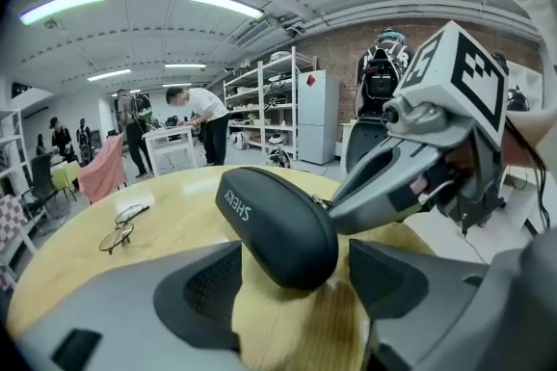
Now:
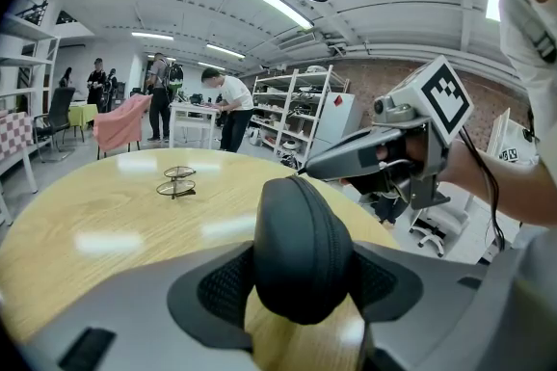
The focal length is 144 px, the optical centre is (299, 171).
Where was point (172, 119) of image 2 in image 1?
[150, 150]
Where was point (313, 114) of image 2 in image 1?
[290, 101]
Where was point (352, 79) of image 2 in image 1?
[318, 55]
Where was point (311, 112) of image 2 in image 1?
[287, 99]
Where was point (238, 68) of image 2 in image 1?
[204, 79]
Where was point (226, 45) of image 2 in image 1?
[185, 60]
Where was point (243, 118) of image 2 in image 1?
[220, 126]
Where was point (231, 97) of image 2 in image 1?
[201, 109]
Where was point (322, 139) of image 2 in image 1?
[305, 123]
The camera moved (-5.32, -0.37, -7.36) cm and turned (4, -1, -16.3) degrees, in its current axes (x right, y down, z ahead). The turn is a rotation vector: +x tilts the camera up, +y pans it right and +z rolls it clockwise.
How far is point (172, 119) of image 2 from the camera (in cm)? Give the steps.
In image 1: (150, 150)
Lens distortion: too large to triangulate
Depth ≈ 131.2 cm
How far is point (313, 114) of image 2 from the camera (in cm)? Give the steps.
In image 1: (290, 101)
Lens distortion: small
With the camera's turn undone = (290, 101) rotated by (-4, 1, 16.3) degrees = (311, 114)
Parallax in x = 311 - 313 = -2 px, too small to triangulate
Depth ≈ 305.7 cm
